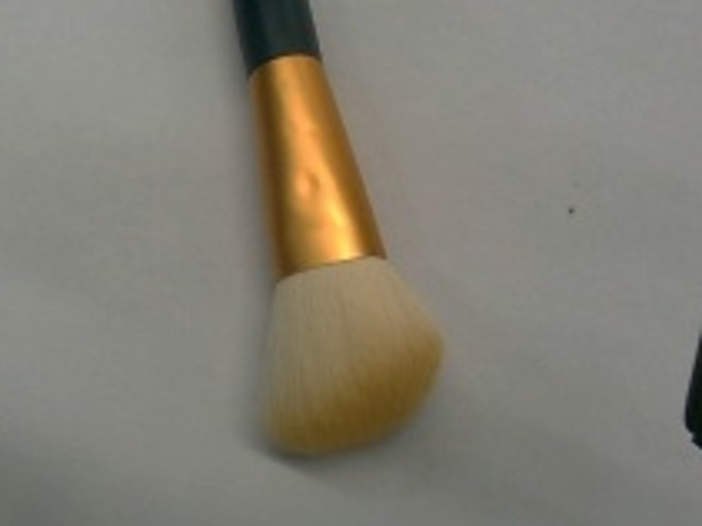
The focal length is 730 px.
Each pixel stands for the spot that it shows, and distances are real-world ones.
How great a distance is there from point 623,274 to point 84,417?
0.376ft

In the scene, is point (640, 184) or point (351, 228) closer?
point (351, 228)

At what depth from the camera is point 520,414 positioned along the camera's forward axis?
148 millimetres

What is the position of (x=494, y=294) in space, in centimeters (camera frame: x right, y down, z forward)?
(2.9, 0.6, 15.4)

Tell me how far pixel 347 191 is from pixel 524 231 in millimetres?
41

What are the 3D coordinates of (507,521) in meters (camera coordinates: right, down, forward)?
(0.029, 0.049, 0.143)

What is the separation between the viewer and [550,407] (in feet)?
0.487

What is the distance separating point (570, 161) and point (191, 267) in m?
0.085

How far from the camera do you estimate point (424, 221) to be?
0.516 ft

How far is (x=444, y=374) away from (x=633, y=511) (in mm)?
43

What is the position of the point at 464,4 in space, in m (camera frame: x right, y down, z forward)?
(0.026, -0.060, 0.171)

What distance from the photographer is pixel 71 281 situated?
151 mm

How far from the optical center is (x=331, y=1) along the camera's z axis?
171 mm

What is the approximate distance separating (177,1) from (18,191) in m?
0.059

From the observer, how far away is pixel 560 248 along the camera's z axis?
0.157 metres

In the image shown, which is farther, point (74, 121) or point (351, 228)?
point (74, 121)

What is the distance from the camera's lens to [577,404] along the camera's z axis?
0.149 m

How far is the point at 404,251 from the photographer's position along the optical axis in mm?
156

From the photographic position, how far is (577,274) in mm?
156

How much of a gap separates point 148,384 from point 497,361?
71mm
